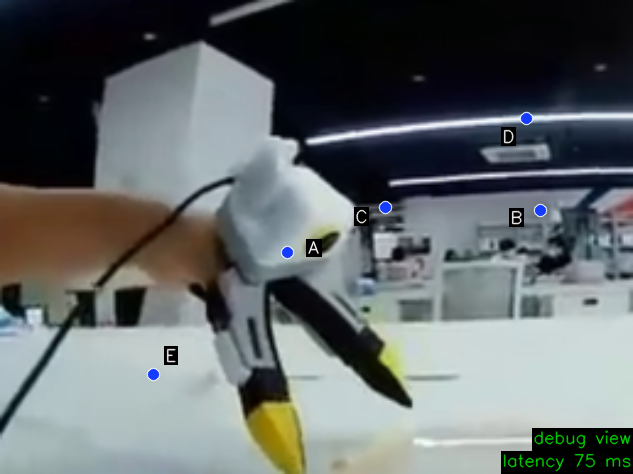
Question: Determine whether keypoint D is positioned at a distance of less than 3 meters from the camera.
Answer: No

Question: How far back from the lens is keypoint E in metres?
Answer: ~0.73 meters

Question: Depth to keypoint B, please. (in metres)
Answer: ~4.74 meters

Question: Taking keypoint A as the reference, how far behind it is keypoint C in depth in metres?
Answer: ~5.04 meters

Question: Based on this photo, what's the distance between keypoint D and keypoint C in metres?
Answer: ~1.76 meters

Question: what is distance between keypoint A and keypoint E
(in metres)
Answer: ~0.53 meters

